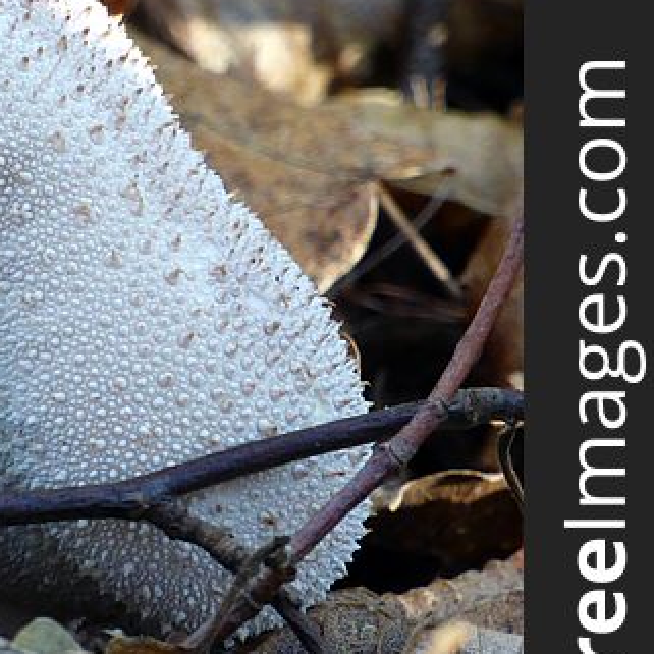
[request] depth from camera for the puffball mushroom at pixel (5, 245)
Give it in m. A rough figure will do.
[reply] Somewhere near 0.20 metres.
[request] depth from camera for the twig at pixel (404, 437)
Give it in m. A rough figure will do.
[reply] Somewhere near 0.20 metres.
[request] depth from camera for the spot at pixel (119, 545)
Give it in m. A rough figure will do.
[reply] Somewhere near 0.20 metres.
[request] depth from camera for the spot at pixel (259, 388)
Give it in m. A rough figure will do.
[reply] Somewhere near 0.20 metres.
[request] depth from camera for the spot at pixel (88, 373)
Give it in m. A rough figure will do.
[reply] Somewhere near 0.20 metres.
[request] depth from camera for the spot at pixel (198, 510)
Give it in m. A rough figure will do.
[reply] Somewhere near 0.20 metres.
